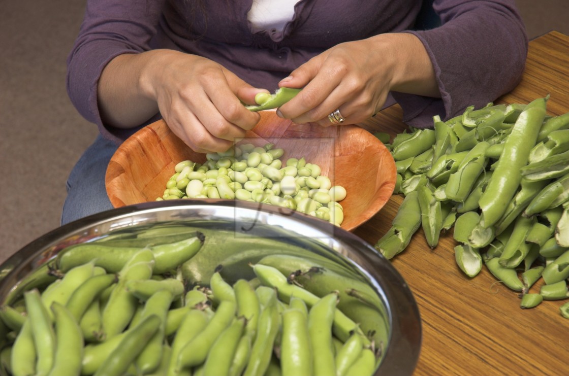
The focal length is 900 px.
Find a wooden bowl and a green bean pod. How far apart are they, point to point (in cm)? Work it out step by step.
Wooden bowl: at (296, 140), depth: about 98.8 cm
Green bean pod: at (125, 253), depth: about 73.5 cm
Offset across the image: about 17.8 cm
Depth offset = 98.8 - 73.5 = 25.3 cm
Total distance = sqrt(offset across the image^2 + depth offset^2) = sqrt(17.8^2 + 25.3^2) = 30.9 cm
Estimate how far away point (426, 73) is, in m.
1.028
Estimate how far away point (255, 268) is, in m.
0.748
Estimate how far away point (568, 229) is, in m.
0.831
